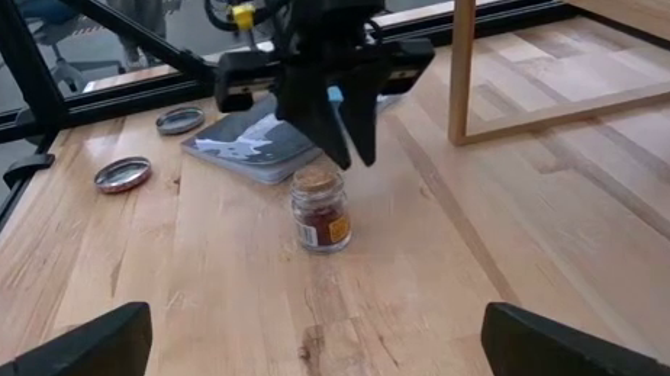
What's the remaining forward stroke to the tan-lidded jar?
Close to 22.5 centimeters.
is it lined up with the tan-lidded jar within 1 centimeter or not
no
